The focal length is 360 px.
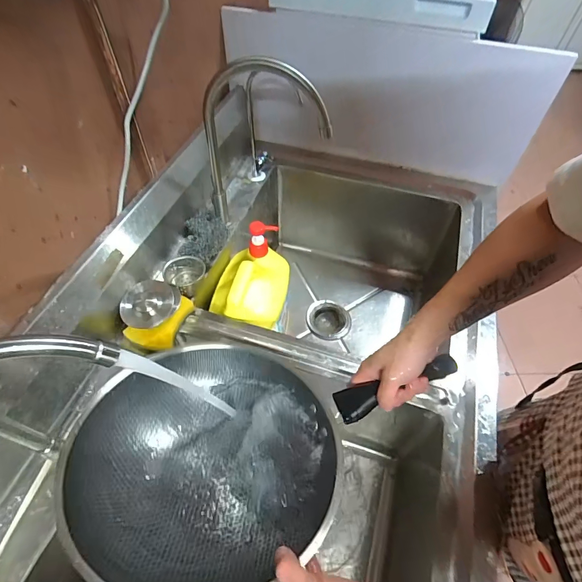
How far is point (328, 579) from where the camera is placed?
1.047 feet

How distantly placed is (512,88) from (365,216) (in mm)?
478

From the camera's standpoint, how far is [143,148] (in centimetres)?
62.4

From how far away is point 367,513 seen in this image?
69.3 cm

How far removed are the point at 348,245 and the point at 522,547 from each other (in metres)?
0.857

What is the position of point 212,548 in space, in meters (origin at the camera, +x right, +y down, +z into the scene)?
(-0.089, 0.292, 0.414)

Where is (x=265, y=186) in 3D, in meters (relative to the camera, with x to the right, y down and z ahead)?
(-0.064, -0.264, 0.917)

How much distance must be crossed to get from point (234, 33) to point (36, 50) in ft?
1.746

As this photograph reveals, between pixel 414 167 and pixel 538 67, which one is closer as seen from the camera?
pixel 538 67

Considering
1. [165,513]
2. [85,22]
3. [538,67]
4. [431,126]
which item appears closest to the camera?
[165,513]

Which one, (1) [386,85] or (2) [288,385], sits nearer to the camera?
(2) [288,385]

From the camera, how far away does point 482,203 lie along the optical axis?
2.595ft

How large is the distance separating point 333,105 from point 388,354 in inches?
22.35

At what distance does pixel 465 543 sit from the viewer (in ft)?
1.464

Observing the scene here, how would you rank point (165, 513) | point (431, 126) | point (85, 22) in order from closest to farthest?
point (165, 513)
point (85, 22)
point (431, 126)

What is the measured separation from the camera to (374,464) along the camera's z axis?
743mm

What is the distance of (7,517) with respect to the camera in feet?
1.494

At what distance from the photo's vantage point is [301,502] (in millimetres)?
440

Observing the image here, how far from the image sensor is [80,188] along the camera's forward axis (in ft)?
1.768

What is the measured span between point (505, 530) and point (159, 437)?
0.448 meters

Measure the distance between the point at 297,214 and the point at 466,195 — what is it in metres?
0.439

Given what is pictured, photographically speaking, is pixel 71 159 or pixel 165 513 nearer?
pixel 165 513

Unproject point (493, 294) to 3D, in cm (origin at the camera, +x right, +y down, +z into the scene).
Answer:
(24.1, 0.4, 43.5)
